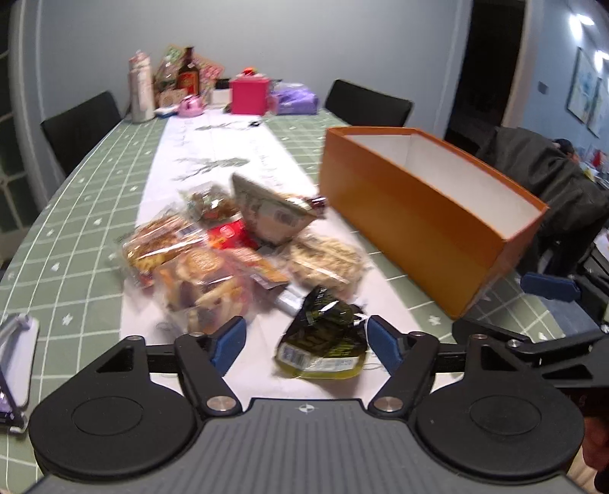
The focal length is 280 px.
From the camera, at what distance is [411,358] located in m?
0.082

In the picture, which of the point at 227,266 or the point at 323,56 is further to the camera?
the point at 323,56

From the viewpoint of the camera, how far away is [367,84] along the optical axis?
45.25 inches

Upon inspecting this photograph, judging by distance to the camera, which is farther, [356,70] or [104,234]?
[356,70]

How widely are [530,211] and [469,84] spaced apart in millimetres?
2732

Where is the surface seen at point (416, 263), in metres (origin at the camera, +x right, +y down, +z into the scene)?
(0.129, 0.011, 0.314)

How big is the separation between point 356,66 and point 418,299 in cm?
119.7

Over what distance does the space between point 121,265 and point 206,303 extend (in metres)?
0.159

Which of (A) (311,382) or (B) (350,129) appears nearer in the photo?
(A) (311,382)

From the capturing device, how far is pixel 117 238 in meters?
0.320

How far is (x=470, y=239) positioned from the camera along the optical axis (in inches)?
9.50

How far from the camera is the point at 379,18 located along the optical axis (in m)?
0.927

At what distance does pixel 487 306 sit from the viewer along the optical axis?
0.300 metres

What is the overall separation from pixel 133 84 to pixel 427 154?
87.1 cm

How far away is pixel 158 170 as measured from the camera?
1.577 feet

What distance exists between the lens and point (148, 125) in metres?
0.736

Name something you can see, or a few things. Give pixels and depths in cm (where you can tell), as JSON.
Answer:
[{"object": "dark jacket", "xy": [544, 179], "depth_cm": 55.7}, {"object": "stand", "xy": [11, 365]}, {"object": "dark green pack", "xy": [323, 338], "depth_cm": 23.0}]

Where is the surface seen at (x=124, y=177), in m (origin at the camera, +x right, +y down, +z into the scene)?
(-0.351, -0.148, 0.456)
